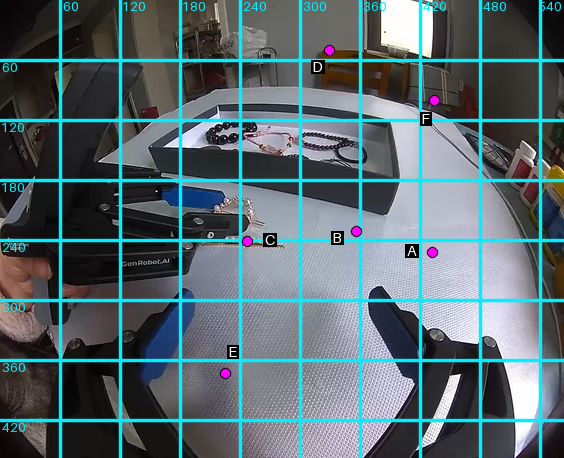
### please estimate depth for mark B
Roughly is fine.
17 cm

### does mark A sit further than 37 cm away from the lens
no

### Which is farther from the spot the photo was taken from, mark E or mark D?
mark D

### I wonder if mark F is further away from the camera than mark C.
yes

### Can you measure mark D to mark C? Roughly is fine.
133 cm

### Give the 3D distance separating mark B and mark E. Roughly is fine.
15 cm

